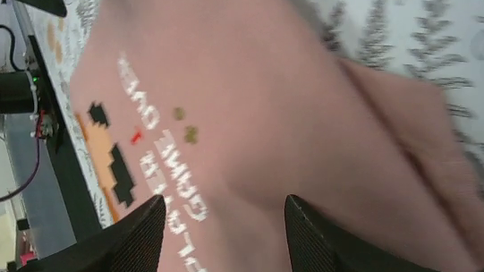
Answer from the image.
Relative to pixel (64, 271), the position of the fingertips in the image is higher.
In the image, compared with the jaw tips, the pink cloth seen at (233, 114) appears higher.
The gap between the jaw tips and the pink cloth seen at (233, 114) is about 3.9 centimeters.
